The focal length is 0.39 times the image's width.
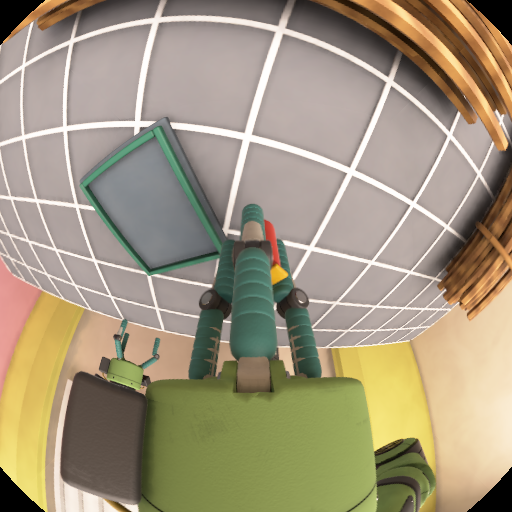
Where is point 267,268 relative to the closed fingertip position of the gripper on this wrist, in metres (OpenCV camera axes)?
(0.006, 0.011, -0.060)

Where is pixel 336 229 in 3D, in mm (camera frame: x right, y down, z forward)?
(91, -30, 212)

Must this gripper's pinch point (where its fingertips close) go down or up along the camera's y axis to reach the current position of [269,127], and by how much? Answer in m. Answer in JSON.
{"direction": "up", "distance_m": 0.099}

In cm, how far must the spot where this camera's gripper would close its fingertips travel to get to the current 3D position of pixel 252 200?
7.4

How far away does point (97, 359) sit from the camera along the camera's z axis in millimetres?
822

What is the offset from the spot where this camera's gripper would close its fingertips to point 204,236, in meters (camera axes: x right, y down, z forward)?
(-0.053, -0.014, 0.076)

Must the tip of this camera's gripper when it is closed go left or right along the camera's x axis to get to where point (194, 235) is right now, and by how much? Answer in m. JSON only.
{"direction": "left", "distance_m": 0.064}

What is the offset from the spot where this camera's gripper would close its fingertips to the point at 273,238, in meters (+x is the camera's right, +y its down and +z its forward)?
(0.013, -0.004, -0.010)

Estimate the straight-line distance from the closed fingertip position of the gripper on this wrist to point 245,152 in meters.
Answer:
0.08

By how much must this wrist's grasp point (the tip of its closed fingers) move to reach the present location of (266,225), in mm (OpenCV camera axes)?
(9, -13, -5)

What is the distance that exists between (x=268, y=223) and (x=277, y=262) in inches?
1.37

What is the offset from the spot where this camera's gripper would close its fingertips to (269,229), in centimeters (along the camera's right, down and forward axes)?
(1.1, -1.0, -0.6)

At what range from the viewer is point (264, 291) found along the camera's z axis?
0.203 ft

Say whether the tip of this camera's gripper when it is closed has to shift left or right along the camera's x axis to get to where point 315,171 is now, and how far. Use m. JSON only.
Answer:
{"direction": "right", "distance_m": 0.057}

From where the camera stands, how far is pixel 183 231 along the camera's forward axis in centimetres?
20.3

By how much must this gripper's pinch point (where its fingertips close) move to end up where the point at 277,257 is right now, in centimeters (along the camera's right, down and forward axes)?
(1.4, 0.7, -2.1)

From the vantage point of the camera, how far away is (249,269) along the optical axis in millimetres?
69

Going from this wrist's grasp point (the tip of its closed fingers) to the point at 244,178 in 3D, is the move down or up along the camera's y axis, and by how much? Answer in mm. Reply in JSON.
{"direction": "up", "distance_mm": 64}
